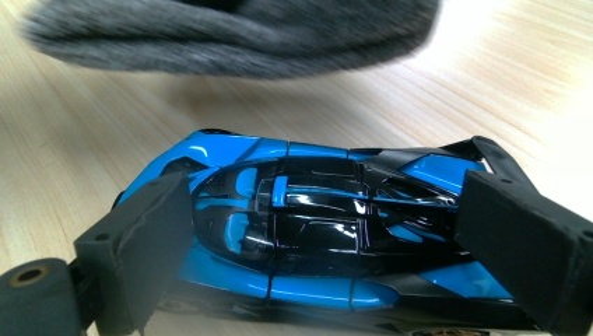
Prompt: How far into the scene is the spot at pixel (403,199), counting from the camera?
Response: 10.0 centimeters

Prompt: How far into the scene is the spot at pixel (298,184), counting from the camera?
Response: 10.2 centimeters

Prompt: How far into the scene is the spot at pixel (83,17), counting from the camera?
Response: 10.5 centimeters

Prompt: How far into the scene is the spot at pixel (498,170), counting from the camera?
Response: 9.8 centimeters

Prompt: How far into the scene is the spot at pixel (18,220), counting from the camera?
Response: 12.4 centimeters

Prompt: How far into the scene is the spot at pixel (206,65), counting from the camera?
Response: 11.7 centimeters

